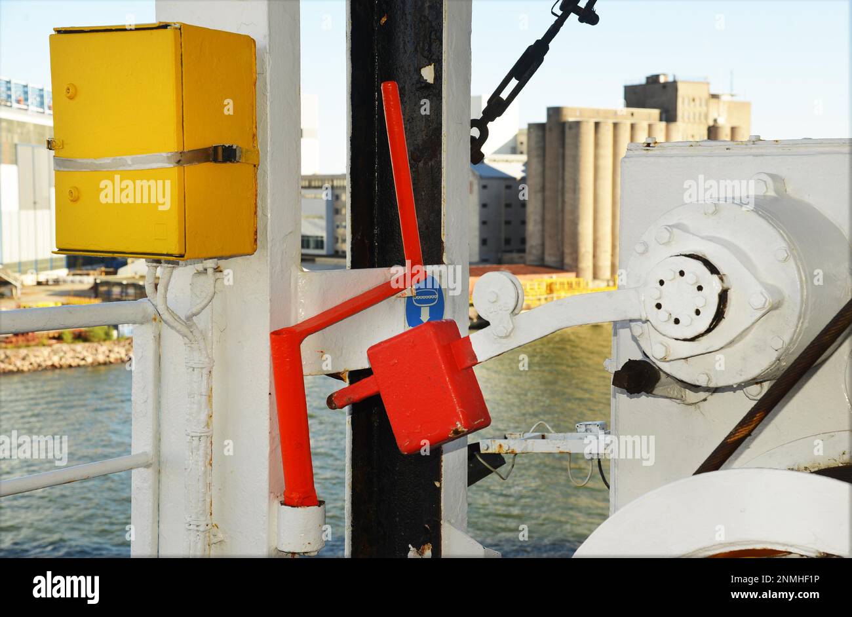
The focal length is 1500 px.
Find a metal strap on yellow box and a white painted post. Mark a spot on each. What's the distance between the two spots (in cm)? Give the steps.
Metal strap on yellow box: at (161, 159), depth ≈ 265.1 cm
White painted post: at (145, 437), depth ≈ 297.1 cm
Offset in the image plane ≈ 52.6 cm
Depth offset = 297.1 - 265.1 = 32.0 cm
Total distance = sqrt(offset in the image plane^2 + depth offset^2) = sqrt(52.6^2 + 32.0^2) = 61.6 cm
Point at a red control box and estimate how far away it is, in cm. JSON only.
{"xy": [426, 387], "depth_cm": 261.6}
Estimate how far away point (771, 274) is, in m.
2.462
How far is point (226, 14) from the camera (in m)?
2.869
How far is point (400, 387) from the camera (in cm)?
264.3
